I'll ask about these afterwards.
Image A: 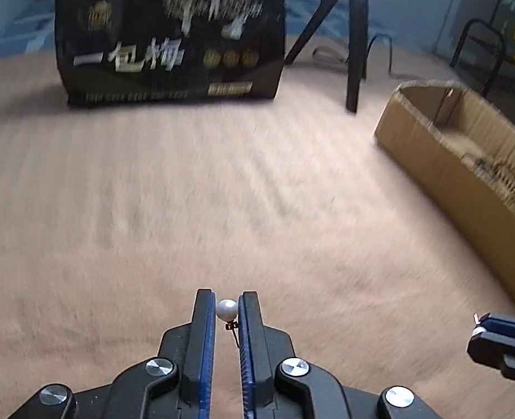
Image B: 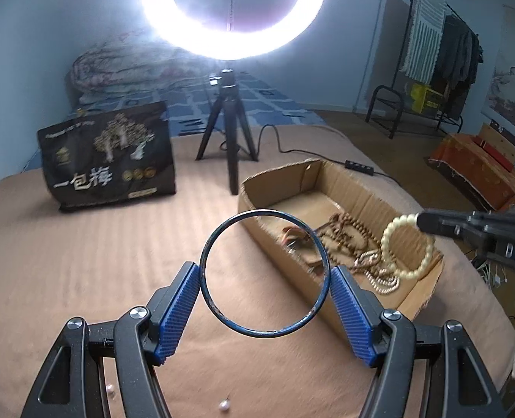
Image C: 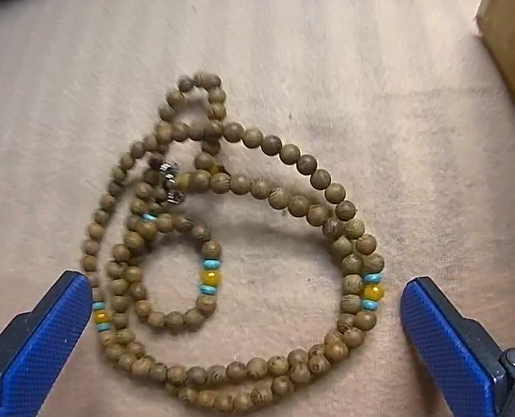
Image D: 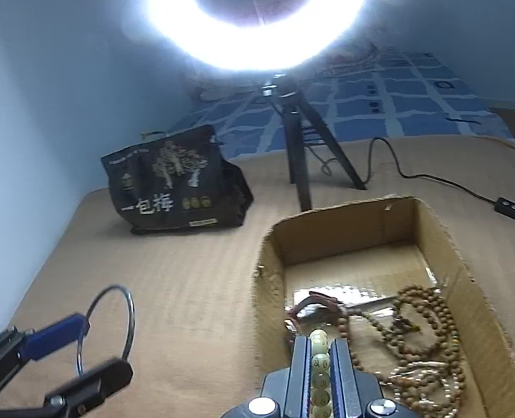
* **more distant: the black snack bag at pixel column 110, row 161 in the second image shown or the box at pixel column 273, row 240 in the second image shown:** The black snack bag.
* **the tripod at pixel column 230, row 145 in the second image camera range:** 373 mm.
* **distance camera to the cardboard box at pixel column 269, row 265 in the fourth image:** 311 mm.
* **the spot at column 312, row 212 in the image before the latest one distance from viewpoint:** 116 mm.
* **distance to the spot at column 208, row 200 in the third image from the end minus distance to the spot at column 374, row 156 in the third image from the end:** -932 mm.
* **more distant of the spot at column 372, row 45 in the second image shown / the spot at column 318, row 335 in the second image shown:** The spot at column 372, row 45 in the second image shown.
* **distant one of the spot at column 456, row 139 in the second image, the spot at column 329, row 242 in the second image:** The spot at column 456, row 139 in the second image.
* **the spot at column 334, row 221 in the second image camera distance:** 349 mm.
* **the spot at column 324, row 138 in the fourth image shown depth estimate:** 412 mm.
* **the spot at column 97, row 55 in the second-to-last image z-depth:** 161 mm.
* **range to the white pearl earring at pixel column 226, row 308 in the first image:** 122 mm.
